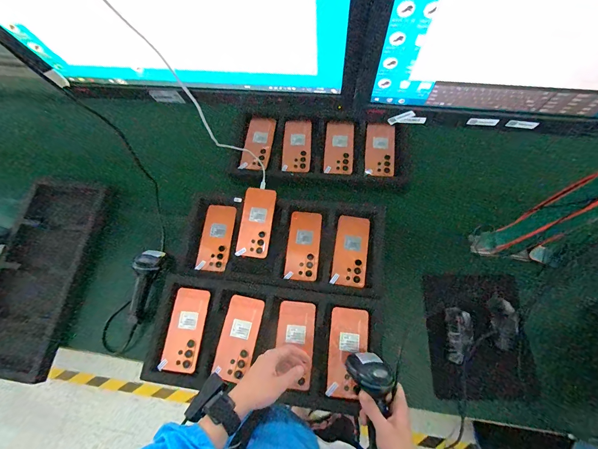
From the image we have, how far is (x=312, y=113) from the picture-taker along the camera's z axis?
85.3 centimetres

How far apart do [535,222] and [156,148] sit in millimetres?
856

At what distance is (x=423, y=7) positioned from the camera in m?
0.22

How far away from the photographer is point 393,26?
23.9 cm

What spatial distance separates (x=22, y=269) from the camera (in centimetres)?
77.5

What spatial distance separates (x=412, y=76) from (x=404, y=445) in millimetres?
517

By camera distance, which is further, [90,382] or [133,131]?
[90,382]

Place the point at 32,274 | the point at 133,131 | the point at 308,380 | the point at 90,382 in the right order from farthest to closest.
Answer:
the point at 90,382 > the point at 32,274 > the point at 133,131 > the point at 308,380

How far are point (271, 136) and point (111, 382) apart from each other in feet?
4.53

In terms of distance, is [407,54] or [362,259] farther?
[362,259]

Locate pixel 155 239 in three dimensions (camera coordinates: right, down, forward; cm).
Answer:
(-38.2, 3.9, 78.8)

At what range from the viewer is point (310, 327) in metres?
0.65

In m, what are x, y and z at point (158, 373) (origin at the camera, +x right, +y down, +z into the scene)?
(-0.296, 0.315, 0.624)

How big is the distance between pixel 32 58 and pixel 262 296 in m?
0.55

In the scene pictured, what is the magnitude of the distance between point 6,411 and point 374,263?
1.93 meters

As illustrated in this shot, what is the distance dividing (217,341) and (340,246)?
35.9 cm

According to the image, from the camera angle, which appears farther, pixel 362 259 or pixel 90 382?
pixel 90 382

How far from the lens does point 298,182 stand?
2.595ft

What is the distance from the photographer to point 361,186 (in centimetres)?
78.5

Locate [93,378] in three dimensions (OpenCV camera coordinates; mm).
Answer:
(-986, 737, 1416)

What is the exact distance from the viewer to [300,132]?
2.812 ft

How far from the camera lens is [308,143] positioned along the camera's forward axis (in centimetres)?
84.6

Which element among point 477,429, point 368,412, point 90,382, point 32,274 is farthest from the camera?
point 90,382
